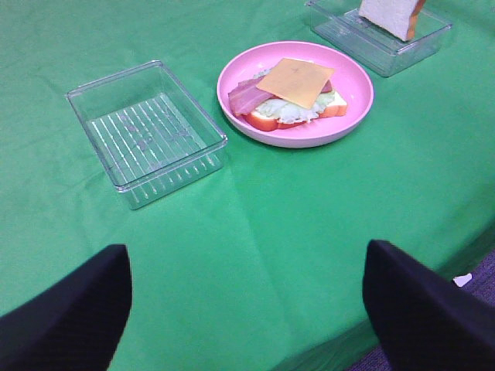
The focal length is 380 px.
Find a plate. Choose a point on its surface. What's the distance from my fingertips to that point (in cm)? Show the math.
Where the fingertips would meet: pixel (245, 268), depth ≈ 12.1 cm
Plate: pixel (351, 80), depth ≈ 54.6 cm
Ahead = object depth - fingertip depth = 54.6 - 12.1 = 42.5 cm
Right of the fingertips ≈ 15.1 cm
Down from the fingertips ≈ -15.7 cm
Distance = √(ahead² + right² + down²) = √(42.5² + 15.1² + (-15.7)²) = 47.8 cm
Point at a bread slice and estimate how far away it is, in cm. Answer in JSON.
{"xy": [396, 15], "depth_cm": 62.8}
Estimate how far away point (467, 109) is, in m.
0.530
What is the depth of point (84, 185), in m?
0.452
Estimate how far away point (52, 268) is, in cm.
38.5
